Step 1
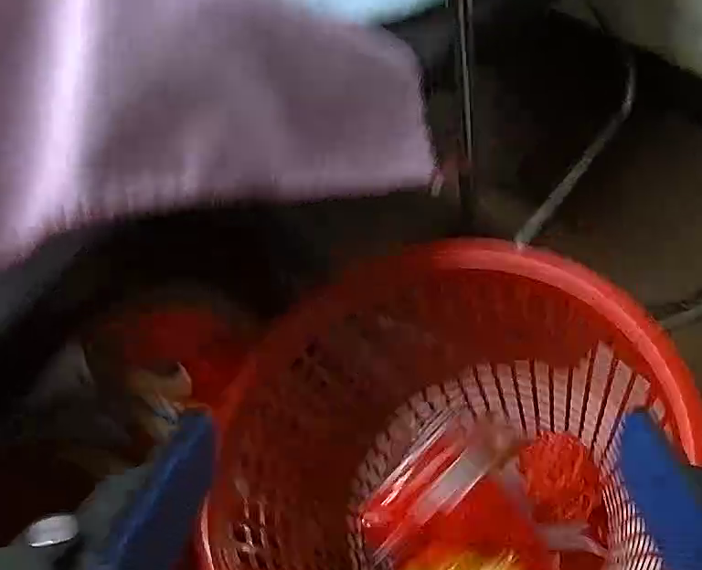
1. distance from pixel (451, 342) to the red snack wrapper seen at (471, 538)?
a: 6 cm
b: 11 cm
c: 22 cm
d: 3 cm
b: 11 cm
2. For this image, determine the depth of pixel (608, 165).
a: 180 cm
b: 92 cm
b: 92 cm
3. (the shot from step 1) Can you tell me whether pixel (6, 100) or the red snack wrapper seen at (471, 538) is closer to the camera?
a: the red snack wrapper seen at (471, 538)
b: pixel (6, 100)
b: pixel (6, 100)
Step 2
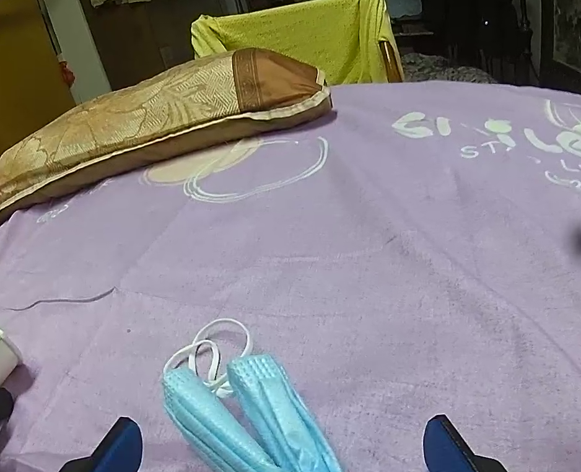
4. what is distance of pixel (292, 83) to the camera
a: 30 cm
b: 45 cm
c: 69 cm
b: 45 cm
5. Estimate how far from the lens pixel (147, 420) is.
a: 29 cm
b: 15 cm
b: 15 cm
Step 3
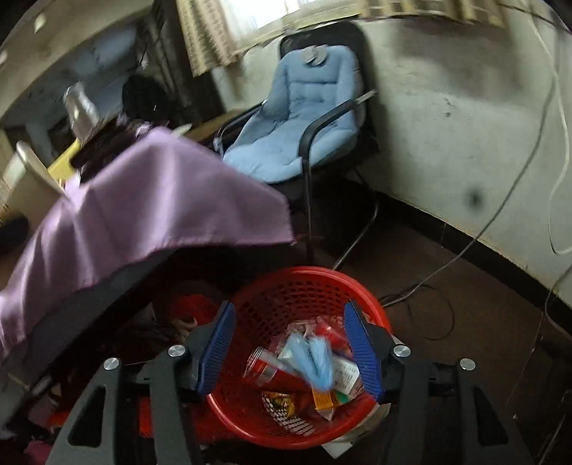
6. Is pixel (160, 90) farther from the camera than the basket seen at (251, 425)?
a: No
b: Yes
b: Yes
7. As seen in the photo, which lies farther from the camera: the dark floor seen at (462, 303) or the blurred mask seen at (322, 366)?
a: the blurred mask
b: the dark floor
b: the dark floor
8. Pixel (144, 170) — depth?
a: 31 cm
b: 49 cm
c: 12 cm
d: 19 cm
d: 19 cm
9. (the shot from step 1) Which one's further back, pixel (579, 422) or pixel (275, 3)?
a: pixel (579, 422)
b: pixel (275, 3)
a: pixel (579, 422)
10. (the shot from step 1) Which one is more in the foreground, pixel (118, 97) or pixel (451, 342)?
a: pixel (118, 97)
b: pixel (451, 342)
a: pixel (118, 97)
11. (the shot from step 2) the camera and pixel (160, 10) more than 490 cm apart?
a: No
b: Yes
a: No
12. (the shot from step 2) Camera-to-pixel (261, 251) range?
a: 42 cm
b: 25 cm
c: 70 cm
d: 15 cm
b: 25 cm
